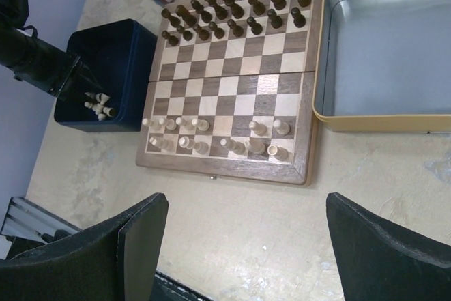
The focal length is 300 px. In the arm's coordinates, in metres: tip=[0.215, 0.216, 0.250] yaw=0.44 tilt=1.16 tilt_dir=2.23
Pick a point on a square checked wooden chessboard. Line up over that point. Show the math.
Square checked wooden chessboard: at (232, 81)
Going straight down, the gripper lands at: (338, 218)
Gap right in the image ≈ -0.129 m
Gap up in the image ≈ 0.196 m
Image right, in the arm's axes = (cos(yaw), sin(yaw)) = (cos(0.44), sin(0.44)) = (0.905, 0.426)
Image up, in the arm's axes = (-sin(yaw), cos(yaw)) = (-0.426, 0.905)
Move = gap right × image right + gap up × image up = -0.129 × (0.905, 0.426) + 0.196 × (-0.426, 0.905) = (-0.200, 0.122) m
New position = tip + move = (0.215, 0.216) + (-0.200, 0.122) = (0.015, 0.338) m
Length of the move = √((-0.200)² + 0.122²) = 0.234 m
Lined up before moving (within 0.02 m)? 0.234 ≥ 0.02, so no
